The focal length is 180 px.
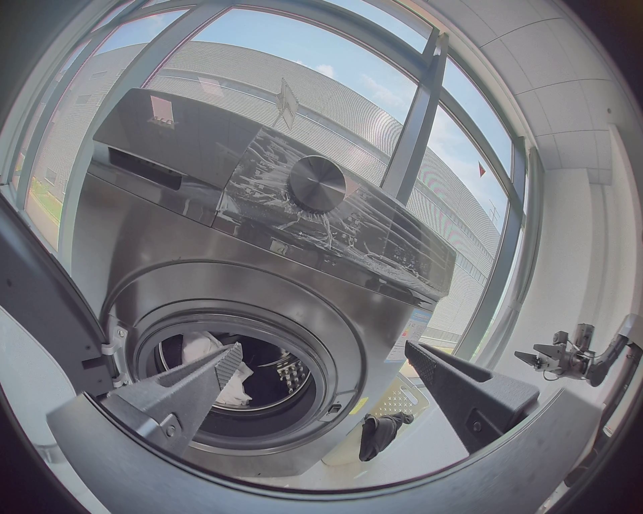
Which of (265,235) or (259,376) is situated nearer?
(265,235)

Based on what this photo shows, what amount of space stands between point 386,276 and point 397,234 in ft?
0.19

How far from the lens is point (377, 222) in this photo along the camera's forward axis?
21.2 centimetres

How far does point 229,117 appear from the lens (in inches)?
5.69

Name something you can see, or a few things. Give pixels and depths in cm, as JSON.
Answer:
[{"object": "white garment", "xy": [201, 348], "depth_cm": 38.4}]

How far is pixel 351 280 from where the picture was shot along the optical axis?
21.6 cm

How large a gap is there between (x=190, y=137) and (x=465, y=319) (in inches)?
77.59

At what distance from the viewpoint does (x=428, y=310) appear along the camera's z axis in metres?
0.28

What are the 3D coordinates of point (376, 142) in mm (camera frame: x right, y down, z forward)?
(274, -564, 753)

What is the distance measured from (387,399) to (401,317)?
74.4cm

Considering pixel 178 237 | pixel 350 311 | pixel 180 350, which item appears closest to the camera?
pixel 178 237

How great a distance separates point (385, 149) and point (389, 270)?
812 mm

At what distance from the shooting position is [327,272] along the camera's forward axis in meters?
0.20

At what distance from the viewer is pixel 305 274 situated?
0.20 metres

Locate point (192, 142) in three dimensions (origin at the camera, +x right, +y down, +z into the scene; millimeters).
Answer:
(-132, -117, 133)

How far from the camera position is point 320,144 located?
69.1cm

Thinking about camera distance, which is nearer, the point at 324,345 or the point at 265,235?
the point at 265,235

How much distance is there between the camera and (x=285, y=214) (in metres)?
0.17
